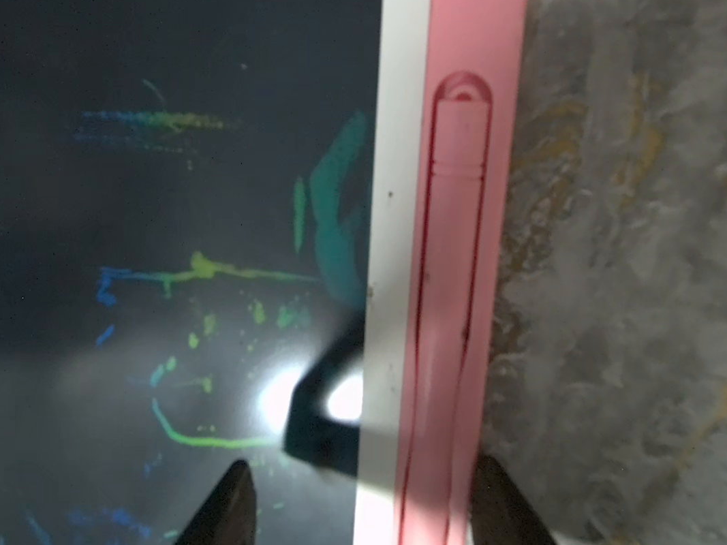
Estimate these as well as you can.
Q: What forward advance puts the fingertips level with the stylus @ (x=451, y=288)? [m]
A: 0.012 m
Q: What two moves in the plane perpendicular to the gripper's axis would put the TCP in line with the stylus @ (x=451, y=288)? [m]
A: Right: 0.015 m, up: 0.039 m
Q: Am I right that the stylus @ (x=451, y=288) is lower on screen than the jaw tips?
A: No
